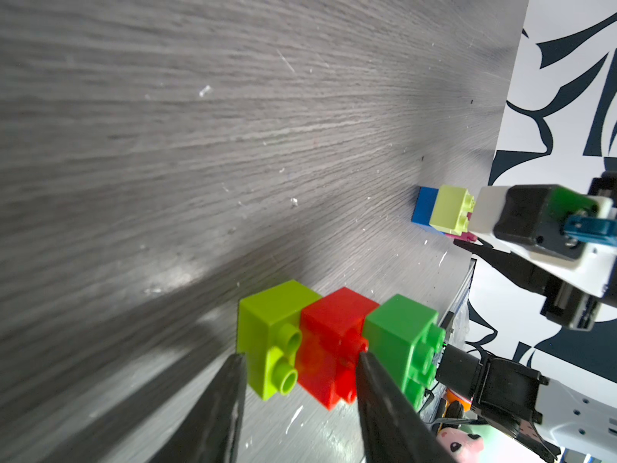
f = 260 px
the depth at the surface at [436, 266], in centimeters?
36
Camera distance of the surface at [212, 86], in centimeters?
7
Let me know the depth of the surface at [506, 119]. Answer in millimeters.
556
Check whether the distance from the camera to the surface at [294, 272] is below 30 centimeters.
yes
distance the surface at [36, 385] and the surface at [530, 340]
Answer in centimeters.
82
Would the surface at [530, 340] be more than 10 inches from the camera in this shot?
yes
